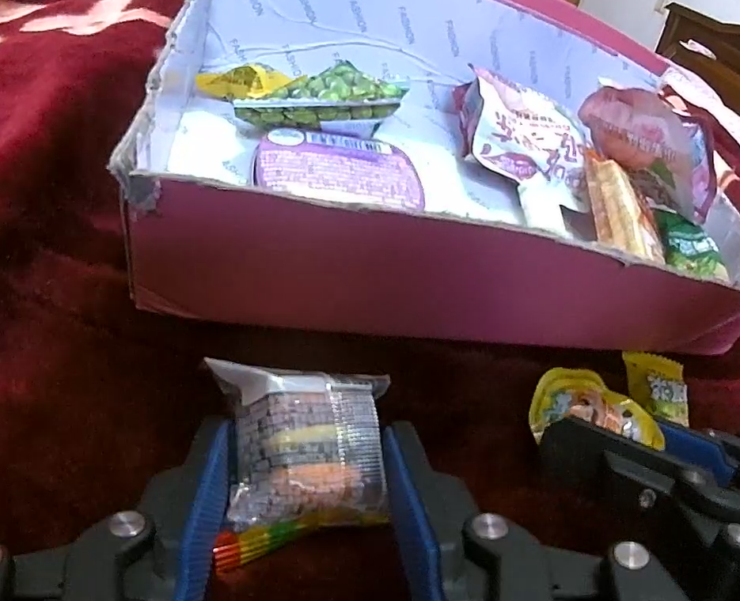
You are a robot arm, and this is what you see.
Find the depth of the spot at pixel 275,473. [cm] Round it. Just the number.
10

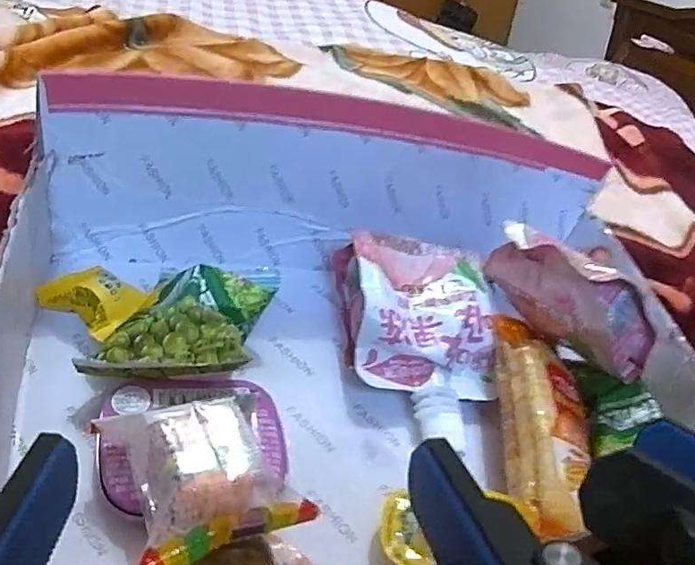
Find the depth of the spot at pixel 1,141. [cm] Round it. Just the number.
26

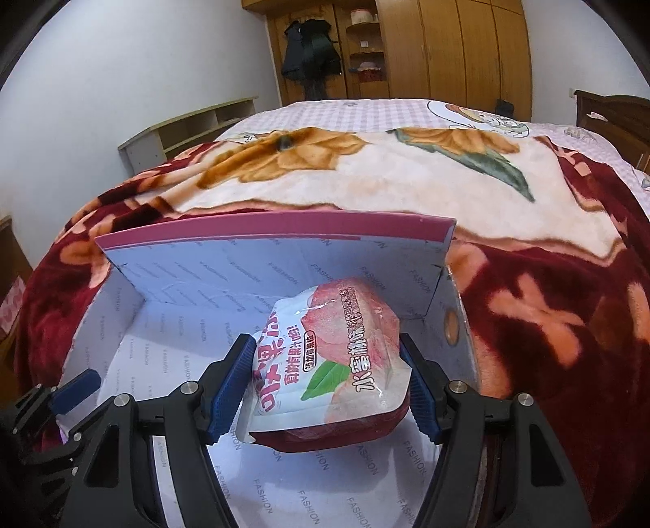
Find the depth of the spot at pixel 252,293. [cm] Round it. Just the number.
17

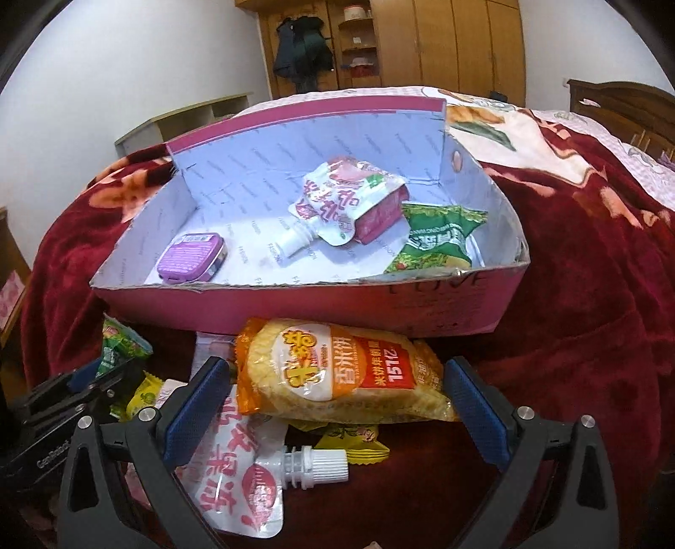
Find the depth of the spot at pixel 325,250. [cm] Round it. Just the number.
18

